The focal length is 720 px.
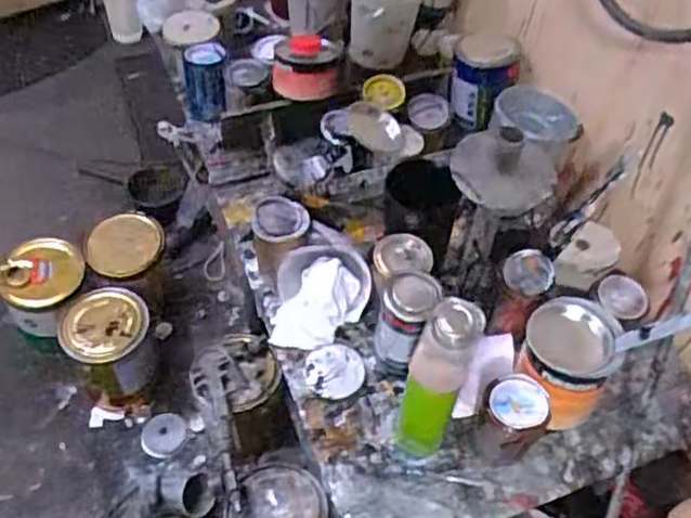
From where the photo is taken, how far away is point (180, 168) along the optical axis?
6.007ft

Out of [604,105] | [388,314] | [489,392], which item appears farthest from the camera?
[604,105]

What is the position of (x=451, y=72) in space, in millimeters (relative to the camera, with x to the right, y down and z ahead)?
(173, -305, 1181)

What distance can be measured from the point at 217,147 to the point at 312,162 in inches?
7.91

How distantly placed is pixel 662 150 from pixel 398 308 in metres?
0.410

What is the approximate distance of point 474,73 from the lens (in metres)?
1.137

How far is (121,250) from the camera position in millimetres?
1480

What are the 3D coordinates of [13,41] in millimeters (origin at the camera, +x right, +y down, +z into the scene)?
(-1205, -788, 2623)

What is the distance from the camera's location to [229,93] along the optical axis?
1.140m

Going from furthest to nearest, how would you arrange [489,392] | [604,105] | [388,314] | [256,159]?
[256,159]
[604,105]
[388,314]
[489,392]

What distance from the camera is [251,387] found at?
129.8 cm

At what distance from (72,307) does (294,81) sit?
25.20 inches

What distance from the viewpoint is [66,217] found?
2.061m

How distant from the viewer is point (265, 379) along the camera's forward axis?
131.0cm

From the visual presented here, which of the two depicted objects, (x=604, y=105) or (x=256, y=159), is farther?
(x=256, y=159)

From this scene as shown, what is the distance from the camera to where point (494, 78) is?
3.727 ft

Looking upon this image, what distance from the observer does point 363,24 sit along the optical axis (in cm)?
113.5

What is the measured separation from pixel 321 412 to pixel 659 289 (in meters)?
0.494

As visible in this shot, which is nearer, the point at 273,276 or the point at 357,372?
the point at 357,372

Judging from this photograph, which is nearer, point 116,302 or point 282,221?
point 282,221

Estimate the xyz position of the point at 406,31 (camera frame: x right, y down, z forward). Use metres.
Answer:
(0.099, -0.369, 1.175)

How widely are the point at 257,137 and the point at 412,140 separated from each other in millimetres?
263

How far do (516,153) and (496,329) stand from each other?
10.83 inches
